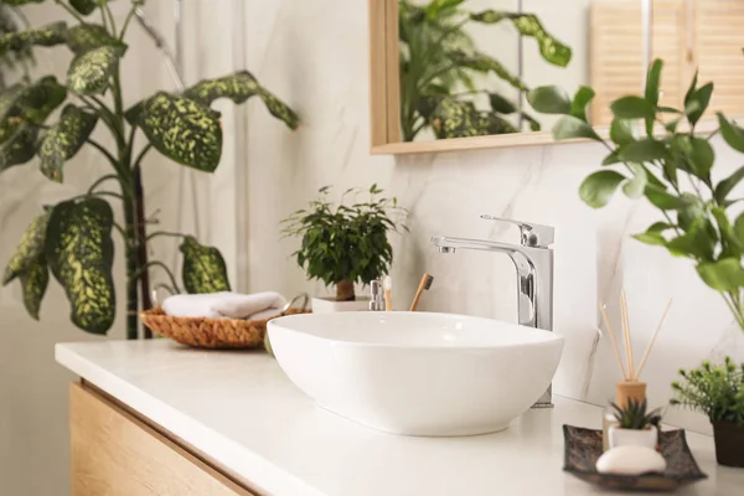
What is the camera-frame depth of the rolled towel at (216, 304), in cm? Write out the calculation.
Opposite edges: (161, 307), (285, 304)
Physical size parallel to the image plane ≈ 23.2 cm
Size in the image = √((285 - 161)² + (307 - 304)²) = 124 px
Focal length ≈ 1010 px
Distance from the camera = focal length · physical size / size in the image = 1010 · 23.2 / 124 = 189.0 cm
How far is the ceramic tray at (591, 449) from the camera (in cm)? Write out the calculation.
Opposite edges: (563, 469), (707, 475)
Physical size parallel to the image plane ≈ 14.2 cm
Size in the image = √((707 - 563)² + (475 - 469)²) = 144 px
Distance from the camera = focal length · physical size / size in the image = 1010 · 14.2 / 144 = 99.6 cm
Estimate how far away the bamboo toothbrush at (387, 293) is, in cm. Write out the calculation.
Opposite edges: (387, 275), (387, 311)
Physical size parallel to the image plane ≈ 5.8 cm
Size in the image = 311 - 275 = 36 px
Distance from the camera = focal length · physical size / size in the image = 1010 · 5.8 / 36 = 162.7 cm
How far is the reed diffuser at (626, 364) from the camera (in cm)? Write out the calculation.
Opposite edges: (670, 299), (604, 449)
Physical size parallel to the image plane ≈ 17.1 cm
Size in the image = √((670 - 604)² + (449 - 299)²) = 164 px
Distance from the camera = focal length · physical size / size in the image = 1010 · 17.1 / 164 = 105.3 cm
